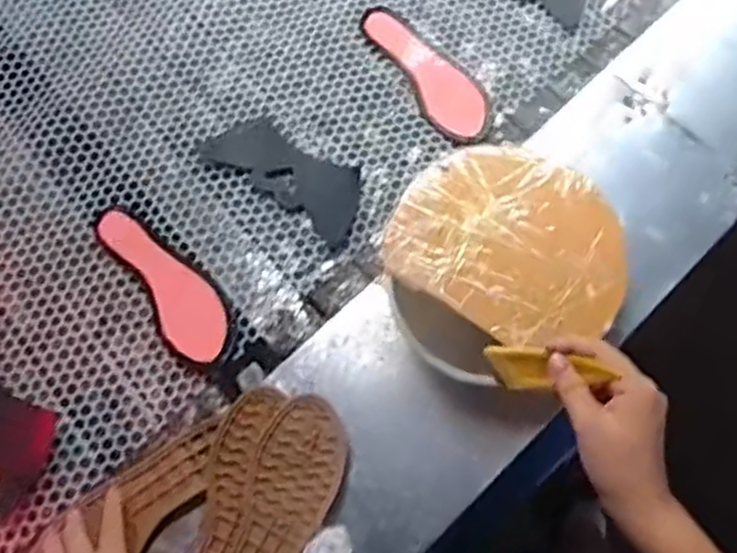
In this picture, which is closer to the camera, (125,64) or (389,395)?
(389,395)

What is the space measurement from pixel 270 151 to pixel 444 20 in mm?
288

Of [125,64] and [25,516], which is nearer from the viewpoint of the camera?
[25,516]

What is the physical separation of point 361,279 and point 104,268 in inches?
11.63

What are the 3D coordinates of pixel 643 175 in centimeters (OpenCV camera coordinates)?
(32.0, -11.7, 79.6)

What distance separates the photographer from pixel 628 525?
0.457 m

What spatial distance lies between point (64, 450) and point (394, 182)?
1.465ft

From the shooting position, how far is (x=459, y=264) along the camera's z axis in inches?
28.27

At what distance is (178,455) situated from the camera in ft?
2.470

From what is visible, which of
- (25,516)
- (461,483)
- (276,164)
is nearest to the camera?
(461,483)

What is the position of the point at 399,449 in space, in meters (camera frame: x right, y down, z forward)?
(0.034, 0.166, 0.727)

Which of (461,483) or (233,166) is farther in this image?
(233,166)

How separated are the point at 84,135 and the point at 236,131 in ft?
0.614

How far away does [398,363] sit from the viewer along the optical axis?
0.733m

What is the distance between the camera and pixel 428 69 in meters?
0.885

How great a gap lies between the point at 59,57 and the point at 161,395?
1.555 feet

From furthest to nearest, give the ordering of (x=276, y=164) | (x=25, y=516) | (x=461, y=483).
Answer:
1. (x=276, y=164)
2. (x=25, y=516)
3. (x=461, y=483)

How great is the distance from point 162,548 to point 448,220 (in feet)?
1.360

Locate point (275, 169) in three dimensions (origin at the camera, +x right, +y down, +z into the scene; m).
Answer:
(-0.108, -0.132, 0.879)

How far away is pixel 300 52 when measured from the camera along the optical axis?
36.47 inches

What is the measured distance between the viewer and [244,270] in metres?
0.848

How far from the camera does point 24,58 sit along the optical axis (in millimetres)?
973

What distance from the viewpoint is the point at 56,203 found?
2.977 ft
